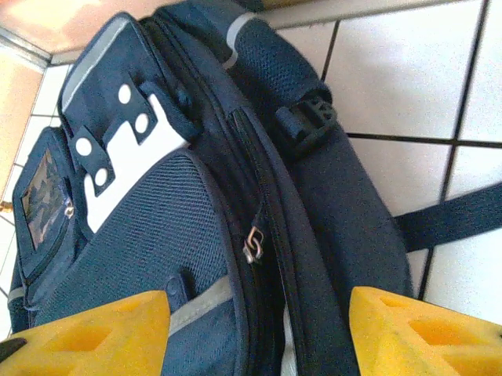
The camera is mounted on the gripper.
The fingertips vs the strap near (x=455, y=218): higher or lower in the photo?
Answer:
lower
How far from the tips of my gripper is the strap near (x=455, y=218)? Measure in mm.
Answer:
~146 millimetres
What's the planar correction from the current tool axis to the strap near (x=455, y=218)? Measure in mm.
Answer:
117 millimetres to the right; 22 millimetres down
